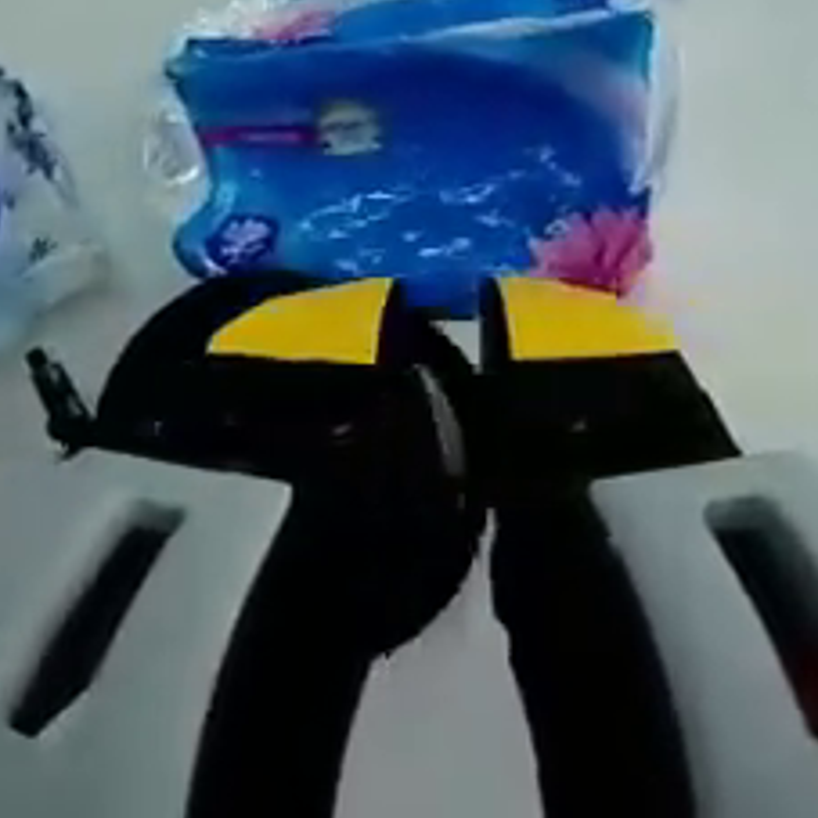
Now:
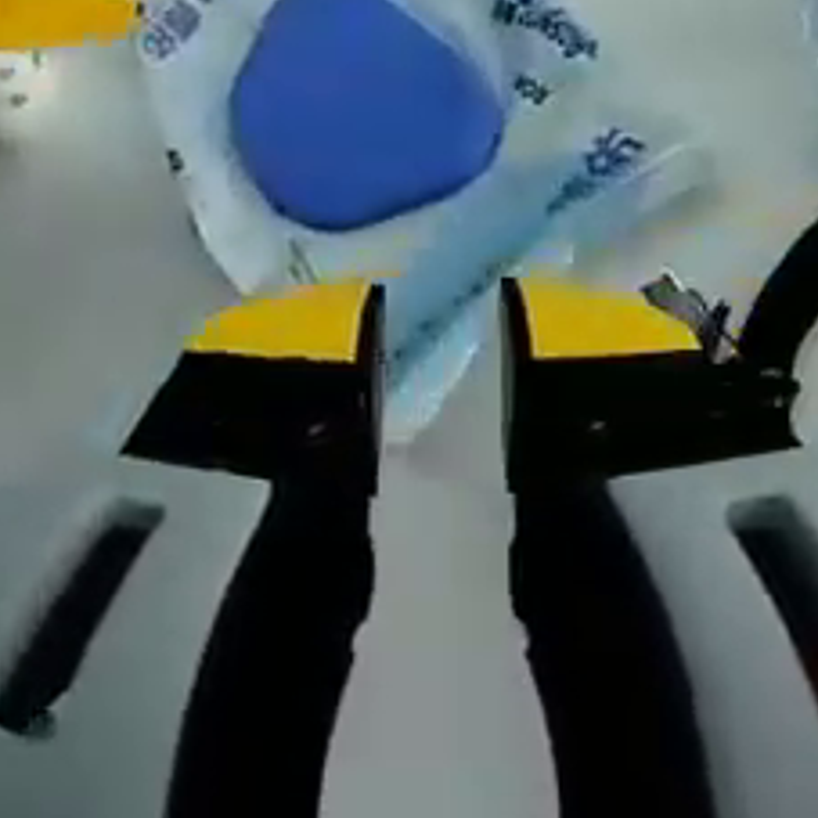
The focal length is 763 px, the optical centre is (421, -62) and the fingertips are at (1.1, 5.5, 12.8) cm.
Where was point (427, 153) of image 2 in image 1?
out of view
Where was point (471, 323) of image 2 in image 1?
out of view
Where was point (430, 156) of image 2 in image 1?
out of view
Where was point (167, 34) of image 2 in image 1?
out of view
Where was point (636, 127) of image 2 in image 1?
[61, 233]
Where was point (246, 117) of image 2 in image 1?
out of view
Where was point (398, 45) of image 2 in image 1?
out of view
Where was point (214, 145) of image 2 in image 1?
out of view
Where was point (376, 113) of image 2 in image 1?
out of view
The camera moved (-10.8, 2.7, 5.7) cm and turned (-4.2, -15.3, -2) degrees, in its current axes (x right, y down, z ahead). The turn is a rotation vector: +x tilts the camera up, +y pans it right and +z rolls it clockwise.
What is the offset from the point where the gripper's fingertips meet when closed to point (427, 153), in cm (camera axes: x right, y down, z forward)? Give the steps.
Same point in image 1: out of view, so can't triangulate
Depth ≈ 20.2 cm
Right of the camera ≈ 0.1 cm
Down from the camera ≈ 5.9 cm
From the fingertips = (right, down, depth) - fingertips = (0.1, 5.9, 20.2) - (1.1, 5.5, 12.8) = (-1.0, 0.4, 7.4) cm
Between the fingers? no
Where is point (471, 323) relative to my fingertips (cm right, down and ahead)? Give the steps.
Same point in image 1: out of view, so can't triangulate
Depth ≈ 15.0 cm
Right of the camera ≈ 1.1 cm
Down from the camera ≈ 8.4 cm
From the fingertips = (right, down, depth) - fingertips = (1.1, 8.4, 15.0) - (1.1, 5.5, 12.8) = (0.0, 2.9, 2.2) cm
Between the fingers? no
